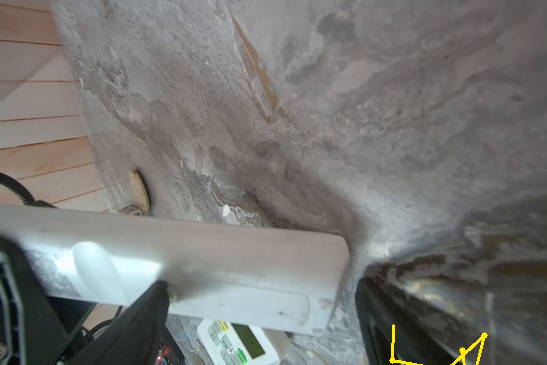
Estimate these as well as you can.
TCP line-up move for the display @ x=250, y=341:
0.006 m left / 0.084 m down
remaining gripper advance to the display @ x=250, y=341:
0.023 m
